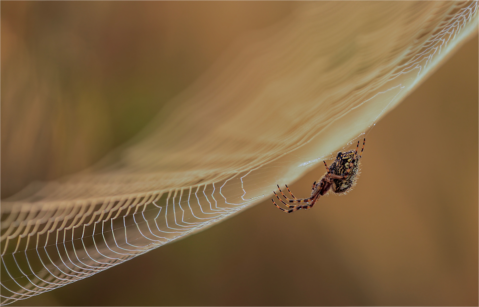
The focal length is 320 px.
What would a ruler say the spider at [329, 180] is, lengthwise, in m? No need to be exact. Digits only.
0.02
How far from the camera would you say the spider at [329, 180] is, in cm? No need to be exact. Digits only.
6
